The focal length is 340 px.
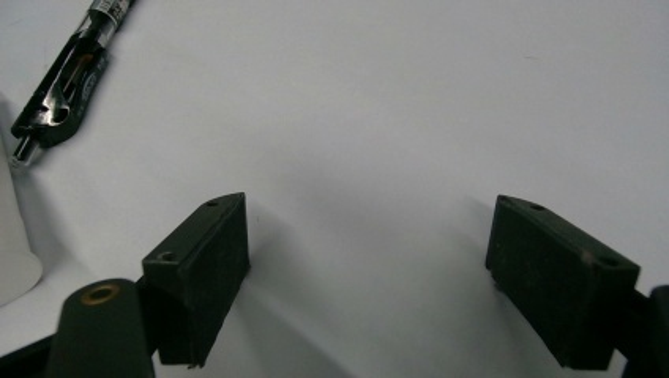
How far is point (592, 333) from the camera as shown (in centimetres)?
6.0

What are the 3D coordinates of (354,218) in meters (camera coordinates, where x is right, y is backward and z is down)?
(0.006, -0.109, 0.009)

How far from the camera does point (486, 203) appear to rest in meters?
0.100

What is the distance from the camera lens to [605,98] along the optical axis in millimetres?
135

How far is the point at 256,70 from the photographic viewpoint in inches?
5.65

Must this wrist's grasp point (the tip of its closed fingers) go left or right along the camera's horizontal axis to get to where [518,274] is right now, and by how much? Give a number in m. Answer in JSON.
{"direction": "right", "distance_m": 0.033}

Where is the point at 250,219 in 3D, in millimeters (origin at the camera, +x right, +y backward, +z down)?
(-26, -106, 10)

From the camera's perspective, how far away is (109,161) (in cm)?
12.1

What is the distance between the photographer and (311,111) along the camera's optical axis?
0.132 m

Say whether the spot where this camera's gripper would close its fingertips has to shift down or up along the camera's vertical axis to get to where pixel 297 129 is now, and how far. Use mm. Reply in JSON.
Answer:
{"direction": "up", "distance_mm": 28}

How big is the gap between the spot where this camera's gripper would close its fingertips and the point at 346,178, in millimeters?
13

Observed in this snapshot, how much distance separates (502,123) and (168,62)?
139mm

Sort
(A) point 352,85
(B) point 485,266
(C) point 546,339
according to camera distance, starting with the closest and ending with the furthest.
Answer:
(C) point 546,339 → (B) point 485,266 → (A) point 352,85

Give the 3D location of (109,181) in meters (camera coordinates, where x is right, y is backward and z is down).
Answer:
(-0.074, -0.112, -0.002)

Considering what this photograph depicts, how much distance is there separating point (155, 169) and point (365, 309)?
7.7 centimetres

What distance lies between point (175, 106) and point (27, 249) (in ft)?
0.222

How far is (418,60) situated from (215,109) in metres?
0.086

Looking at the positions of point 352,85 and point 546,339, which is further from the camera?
point 352,85

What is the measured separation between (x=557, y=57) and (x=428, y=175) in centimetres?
9.5

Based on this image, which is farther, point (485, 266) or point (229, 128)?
point (229, 128)

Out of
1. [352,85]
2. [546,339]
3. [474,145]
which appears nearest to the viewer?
[546,339]

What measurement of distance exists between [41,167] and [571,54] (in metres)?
0.214

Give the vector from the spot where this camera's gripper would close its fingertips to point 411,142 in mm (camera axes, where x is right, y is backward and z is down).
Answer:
(16, 0, -22)

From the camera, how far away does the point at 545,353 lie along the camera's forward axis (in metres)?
0.081

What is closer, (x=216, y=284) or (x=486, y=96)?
(x=216, y=284)

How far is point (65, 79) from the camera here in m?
0.128

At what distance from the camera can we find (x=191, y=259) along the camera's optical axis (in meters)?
0.061
